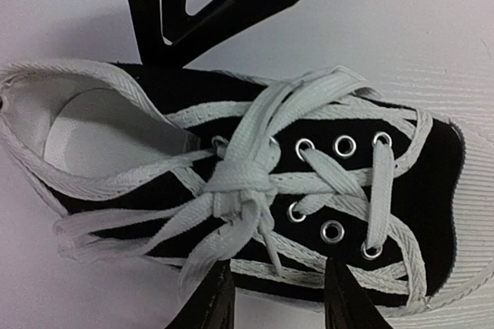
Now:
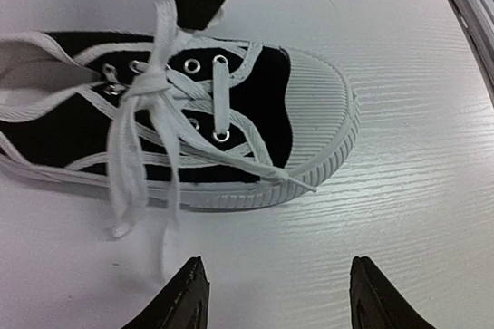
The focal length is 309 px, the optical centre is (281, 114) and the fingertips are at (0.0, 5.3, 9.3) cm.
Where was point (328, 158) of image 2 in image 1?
[485, 278]
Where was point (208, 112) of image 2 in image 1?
[361, 217]
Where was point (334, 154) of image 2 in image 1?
[492, 274]
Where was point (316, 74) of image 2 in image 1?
[492, 168]
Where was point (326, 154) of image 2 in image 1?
[485, 274]
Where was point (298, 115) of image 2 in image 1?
[466, 224]
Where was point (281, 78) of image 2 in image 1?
[452, 169]
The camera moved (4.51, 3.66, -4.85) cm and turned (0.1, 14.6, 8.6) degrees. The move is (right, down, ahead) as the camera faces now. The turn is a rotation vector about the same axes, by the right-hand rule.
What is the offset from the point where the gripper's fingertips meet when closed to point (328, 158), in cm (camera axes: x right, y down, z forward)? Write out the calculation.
Match in image 1: (485, 278)
Lens distortion: too large to triangulate
Depth by eye ≈ 17.1 cm
Right of the camera = (x − centre x) × depth ÷ focal length = (328 − 281) × 17.1 ÷ 309 = 2.6 cm
Down from the camera = (y − centre y) × depth ÷ focal length = (158 − 114) × 17.1 ÷ 309 = 2.4 cm
From the fingertips = (right, down, depth) − fingertips = (2.6, 2.4, 17.1) − (0.0, 5.3, 9.3) = (2.6, -2.9, 7.8) cm
Is that point where the fingertips would close? no
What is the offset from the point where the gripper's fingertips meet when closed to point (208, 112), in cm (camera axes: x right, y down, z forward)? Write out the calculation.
Match in image 1: (361, 217)
Lens distortion: small
Corrected for the turn = (361, 217) rotated by (-0.1, -14.6, -8.6) degrees = (295, 207)
Parallax in y = 207 − 112 = 95 px
Pixels from centre = 207 − 114 = 93 px
Depth = (focal length × move down − pixels from centre × move ahead) ÷ parallax = (309 × 3.66 − 93 × (-4.85)) ÷ 95 = (1130.94 − (-451.05)) ÷ 95 = 1581.99 ÷ 95 = 16.7 cm
Right of the camera = (x − centre x) × depth ÷ focal length = (208 − 281) × 16.7 ÷ 309 = -3.9 cm
Down from the camera = (y − centre y) × depth ÷ focal length = (112 − 114) × 16.7 ÷ 309 = -0.1 cm
From the fingertips = (right, down, depth) − fingertips = (-3.9, -0.1, 16.7) − (0.0, 5.3, 9.3) = (-3.9, -5.4, 7.4) cm
Is that point where the fingertips would close? no
